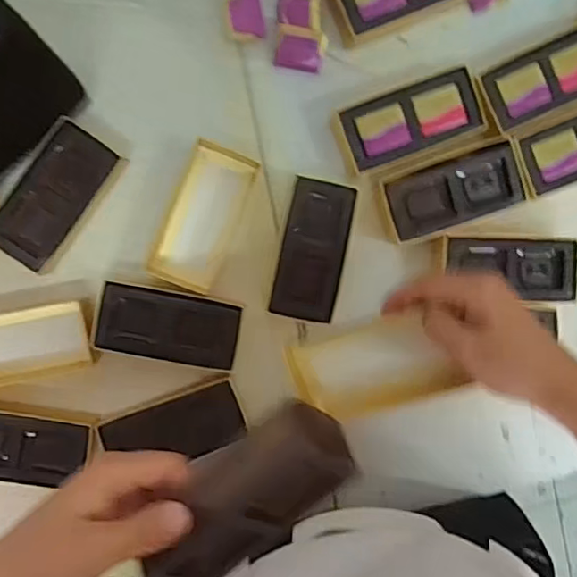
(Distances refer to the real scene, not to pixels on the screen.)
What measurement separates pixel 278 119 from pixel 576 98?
245mm

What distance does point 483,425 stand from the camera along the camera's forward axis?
50.5cm

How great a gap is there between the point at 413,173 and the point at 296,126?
10.5cm

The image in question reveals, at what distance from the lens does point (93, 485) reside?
26.9cm

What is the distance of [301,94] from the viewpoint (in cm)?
45.8

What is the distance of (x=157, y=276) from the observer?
17.39 inches

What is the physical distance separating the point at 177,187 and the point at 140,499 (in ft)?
0.85

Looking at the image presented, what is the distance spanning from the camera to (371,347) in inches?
14.78

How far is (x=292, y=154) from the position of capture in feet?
1.53

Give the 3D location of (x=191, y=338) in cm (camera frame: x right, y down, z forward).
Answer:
(-7.8, 4.0, 44.2)

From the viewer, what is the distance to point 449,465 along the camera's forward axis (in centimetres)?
50.4

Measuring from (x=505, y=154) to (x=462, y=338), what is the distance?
0.654 ft

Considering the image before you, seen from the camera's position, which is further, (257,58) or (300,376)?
(257,58)

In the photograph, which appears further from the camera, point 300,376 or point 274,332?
point 274,332

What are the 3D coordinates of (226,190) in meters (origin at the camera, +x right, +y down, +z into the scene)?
(-0.052, -0.083, 0.461)

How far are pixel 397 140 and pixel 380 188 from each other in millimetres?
40

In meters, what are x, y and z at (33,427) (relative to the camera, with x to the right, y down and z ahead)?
(-0.204, 0.111, 0.440)

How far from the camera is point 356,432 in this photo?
1.629ft

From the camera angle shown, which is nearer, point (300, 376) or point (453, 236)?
point (300, 376)

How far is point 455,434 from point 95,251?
0.36m

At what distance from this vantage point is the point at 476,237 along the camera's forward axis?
1.502 feet
